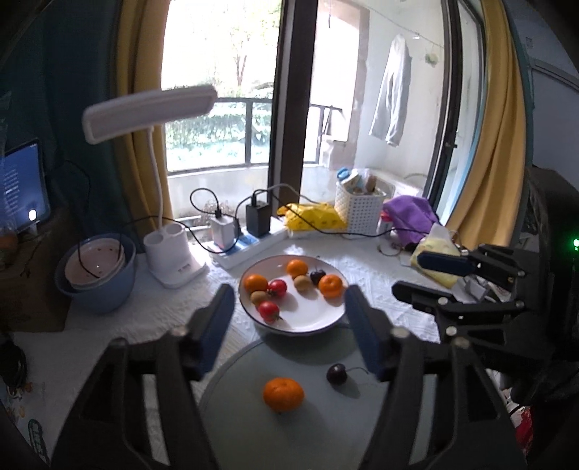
is pixel 148,330 closer than 0.2 meters to the camera
(yes/no)
no
how far away is pixel 249,127 from the camera in this shot
(in metres)
0.531 meters
Work out how far pixel 377,396 is from the camera's viewpoint. (in metres)
0.205 meters
How far from pixel 377,396 is pixel 321,114, in metres?
2.303 meters
